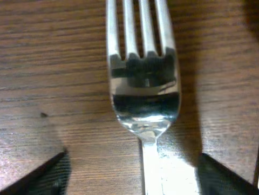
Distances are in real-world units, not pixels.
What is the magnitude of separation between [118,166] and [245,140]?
71 mm

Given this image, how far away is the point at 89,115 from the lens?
0.290ft

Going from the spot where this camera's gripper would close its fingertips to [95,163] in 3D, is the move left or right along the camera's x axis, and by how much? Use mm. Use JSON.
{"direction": "left", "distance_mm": 20}

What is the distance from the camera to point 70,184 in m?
0.105

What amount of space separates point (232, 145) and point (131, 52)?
7.6cm

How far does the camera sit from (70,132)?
0.092m

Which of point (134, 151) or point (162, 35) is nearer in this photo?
point (162, 35)

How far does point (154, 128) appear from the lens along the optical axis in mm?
73

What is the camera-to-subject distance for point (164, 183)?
104 millimetres

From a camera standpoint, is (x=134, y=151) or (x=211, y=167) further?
(x=134, y=151)

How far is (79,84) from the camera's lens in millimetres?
83

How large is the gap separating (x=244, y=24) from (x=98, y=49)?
6.3 cm

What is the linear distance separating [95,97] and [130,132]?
0.086 ft

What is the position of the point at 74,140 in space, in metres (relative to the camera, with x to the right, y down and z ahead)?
(-0.029, 0.023, 0.094)

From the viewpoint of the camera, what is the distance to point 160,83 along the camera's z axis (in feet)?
0.212

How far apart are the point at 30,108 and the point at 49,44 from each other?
1.32 inches

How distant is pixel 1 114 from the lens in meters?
0.089

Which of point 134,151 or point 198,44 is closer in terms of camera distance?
point 198,44

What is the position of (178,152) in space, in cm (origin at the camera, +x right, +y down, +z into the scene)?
(2.7, 3.0, 9.6)

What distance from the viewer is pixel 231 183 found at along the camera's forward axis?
0.200ft

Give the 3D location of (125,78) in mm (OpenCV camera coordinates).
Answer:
(-1, -7, 65)

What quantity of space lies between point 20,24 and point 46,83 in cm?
2.7

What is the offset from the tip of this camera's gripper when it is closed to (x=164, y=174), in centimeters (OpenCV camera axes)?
(2.0, 1.0, 0.7)

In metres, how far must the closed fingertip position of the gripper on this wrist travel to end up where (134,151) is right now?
0.005
